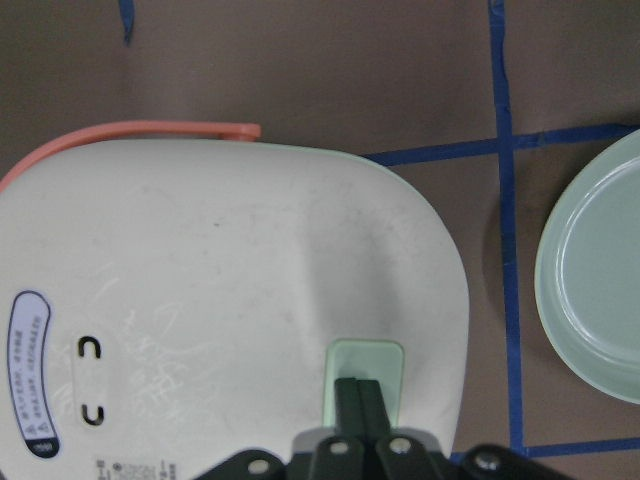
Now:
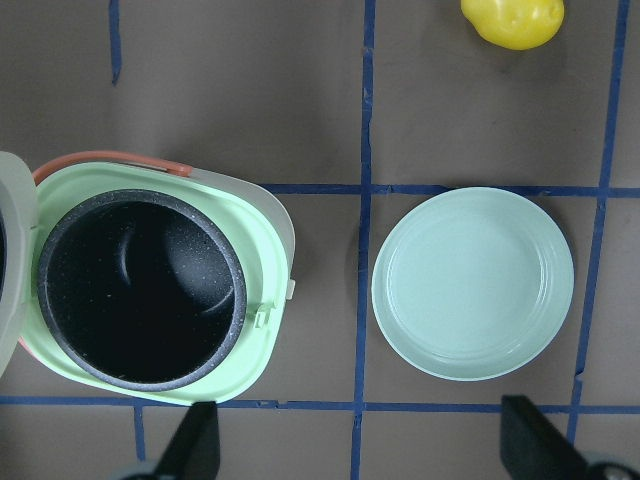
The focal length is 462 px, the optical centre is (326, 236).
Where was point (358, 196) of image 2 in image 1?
[494, 156]
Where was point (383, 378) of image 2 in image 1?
[550, 411]
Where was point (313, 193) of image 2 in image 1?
[427, 160]
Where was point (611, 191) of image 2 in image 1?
out of view
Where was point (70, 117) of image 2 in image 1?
[75, 100]
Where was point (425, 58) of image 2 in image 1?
out of view
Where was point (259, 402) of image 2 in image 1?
hidden
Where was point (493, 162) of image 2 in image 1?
out of view
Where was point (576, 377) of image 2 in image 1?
out of view
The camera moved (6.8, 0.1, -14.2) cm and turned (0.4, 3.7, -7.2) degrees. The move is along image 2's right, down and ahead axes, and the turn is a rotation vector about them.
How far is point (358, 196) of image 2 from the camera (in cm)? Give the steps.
Same point in image 1: (494, 156)
Lens distortion: small
Without the rotation = (494, 156) rotated by (-0.4, -3.7, 7.2) degrees = (469, 180)
Parallax in x = 469 - 358 = 111 px
Pixels from centre = 469 - 326 = 143 px
Depth = (focal length * move right - pixels from centre * move ahead) / parallax = (462 * 6.8 - 143 * (-14.2)) / 111 = (3141.6 - (-2030.6)) / 111 = 5172.2 / 111 = 46.6 cm
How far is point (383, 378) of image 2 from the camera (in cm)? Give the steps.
Same point in image 1: (550, 411)
Lens distortion: small
Without the rotation = (550, 411) rotated by (-0.4, -3.7, 7.2) degrees = (492, 434)
Parallax in x = 492 - 383 = 109 px
Pixels from centre = 492 - 326 = 166 px
Depth = (focal length * move right - pixels from centre * move ahead) / parallax = (462 * 6.8 - 166 * (-14.2)) / 109 = (3141.6 - (-2357.2)) / 109 = 5498.8 / 109 = 50.4 cm
